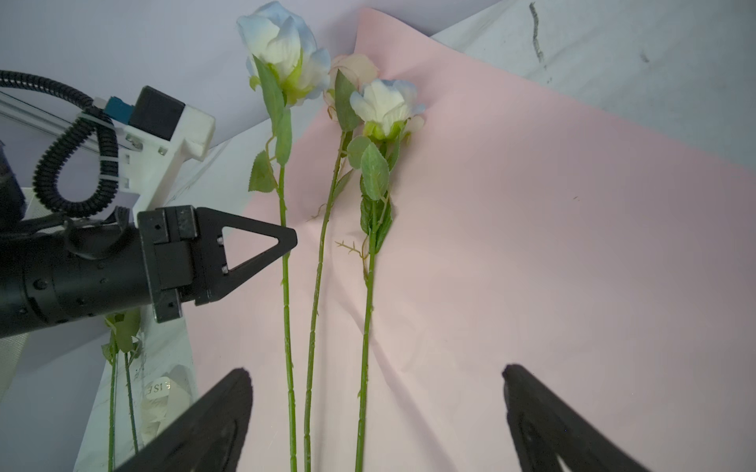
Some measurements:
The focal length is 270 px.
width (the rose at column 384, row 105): 5.9 centimeters
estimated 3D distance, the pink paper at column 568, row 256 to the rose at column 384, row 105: 19.7 centimeters
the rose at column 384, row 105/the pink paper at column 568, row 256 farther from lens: the rose
